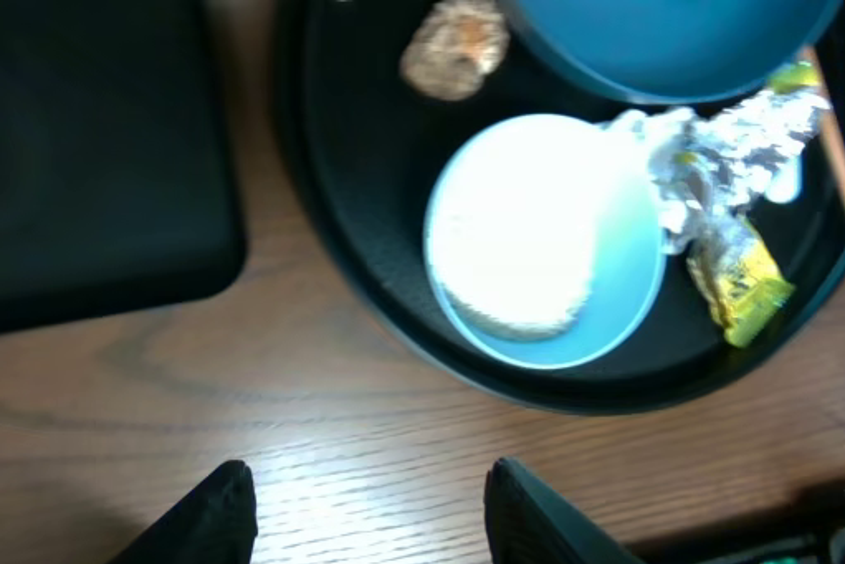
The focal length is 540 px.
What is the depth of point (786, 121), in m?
0.277
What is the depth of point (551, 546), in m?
0.064
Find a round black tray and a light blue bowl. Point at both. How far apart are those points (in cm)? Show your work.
Round black tray: pixel (372, 138), depth ~ 28.5 cm
Light blue bowl: pixel (629, 257), depth ~ 27.7 cm
Difference across the image ~ 14.7 cm
Depth difference = 28.5 - 27.7 = 0.8 cm
Straight-line distance = sqrt(difference across the image**2 + depth difference**2) = sqrt(14.7**2 + 0.8**2) = 14.7 cm
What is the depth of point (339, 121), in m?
0.282
